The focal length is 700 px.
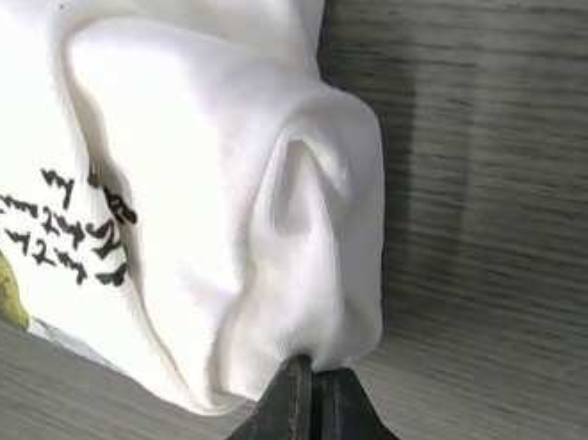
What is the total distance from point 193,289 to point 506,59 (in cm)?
6.9

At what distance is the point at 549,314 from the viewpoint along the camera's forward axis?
12.8 centimetres

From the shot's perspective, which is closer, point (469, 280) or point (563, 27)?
point (563, 27)

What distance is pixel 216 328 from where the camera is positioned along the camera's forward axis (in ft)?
0.439

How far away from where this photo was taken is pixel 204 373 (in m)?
0.141

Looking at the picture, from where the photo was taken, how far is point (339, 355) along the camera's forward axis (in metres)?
0.134

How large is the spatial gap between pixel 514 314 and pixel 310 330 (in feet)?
0.130

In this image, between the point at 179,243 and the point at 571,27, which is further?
the point at 179,243

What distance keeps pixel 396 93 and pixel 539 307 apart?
0.048m

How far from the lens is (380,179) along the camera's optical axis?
12.7cm

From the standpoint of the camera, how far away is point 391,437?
0.097 meters

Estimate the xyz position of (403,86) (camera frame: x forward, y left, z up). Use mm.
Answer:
(129, -20, 24)

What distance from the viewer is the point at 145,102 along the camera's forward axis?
0.120 meters

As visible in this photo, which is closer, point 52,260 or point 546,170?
point 546,170

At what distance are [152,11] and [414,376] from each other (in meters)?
0.092

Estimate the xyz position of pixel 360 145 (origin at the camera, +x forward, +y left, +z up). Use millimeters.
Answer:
(120, -11, 12)

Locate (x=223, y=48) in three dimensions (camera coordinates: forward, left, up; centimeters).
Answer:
(12.0, 1.1, 2.8)

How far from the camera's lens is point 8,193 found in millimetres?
143

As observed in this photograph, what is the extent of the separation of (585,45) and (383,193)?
0.046m

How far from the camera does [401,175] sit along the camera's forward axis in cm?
13.6
